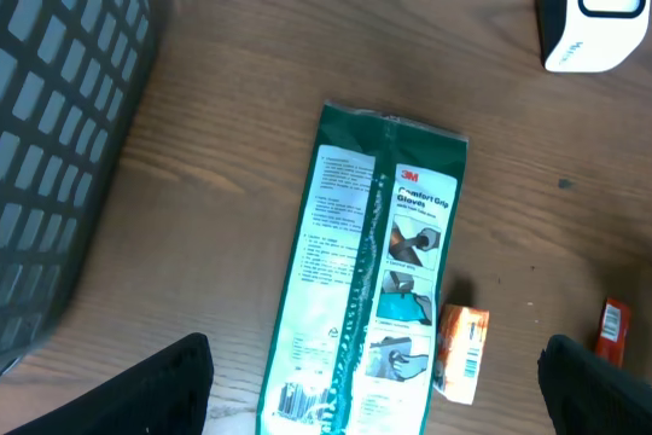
Query: If the barcode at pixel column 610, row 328 is tapped gently on its left side as the camera sees it, so it shifts a bit, are the green plastic glove packet at pixel column 348, row 378 and the barcode closer together or further apart afterwards?
Result: further apart
Query: If the green plastic glove packet at pixel column 348, row 378 started tipping sideways toward the barcode, which side of the green plastic glove packet at pixel column 348, row 378, right or left as the camera sees it, would need a brace?
Result: right
